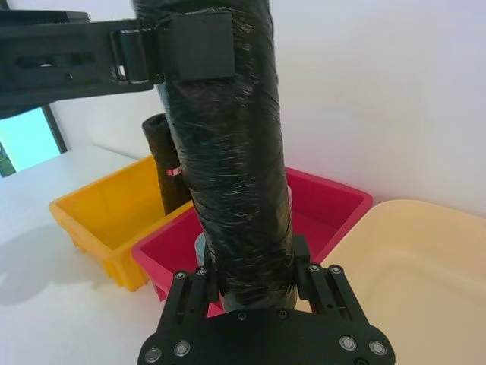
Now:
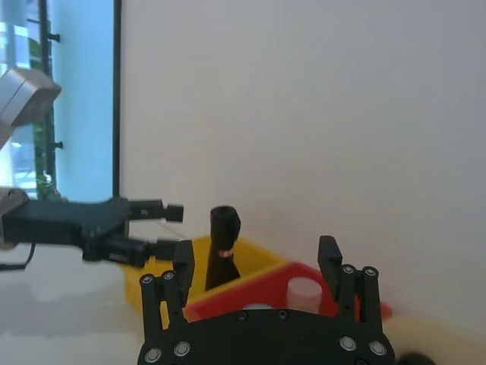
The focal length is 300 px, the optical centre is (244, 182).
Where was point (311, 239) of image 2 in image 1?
hidden
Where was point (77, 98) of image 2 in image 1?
out of view
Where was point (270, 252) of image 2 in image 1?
hidden
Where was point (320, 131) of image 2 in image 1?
out of view
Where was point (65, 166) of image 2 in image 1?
out of view
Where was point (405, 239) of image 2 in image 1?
[384, 113]
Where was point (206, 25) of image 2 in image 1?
out of view
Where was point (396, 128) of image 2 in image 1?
out of view
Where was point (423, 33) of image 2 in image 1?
out of view
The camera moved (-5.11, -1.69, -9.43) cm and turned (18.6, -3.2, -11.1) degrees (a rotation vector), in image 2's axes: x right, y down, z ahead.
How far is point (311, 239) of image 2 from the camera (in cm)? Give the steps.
Same point in image 1: hidden, so can't triangulate
Depth ≈ 53.2 cm
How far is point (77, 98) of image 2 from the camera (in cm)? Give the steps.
Same point in image 1: out of view, so can't triangulate
Depth ≈ 118.8 cm
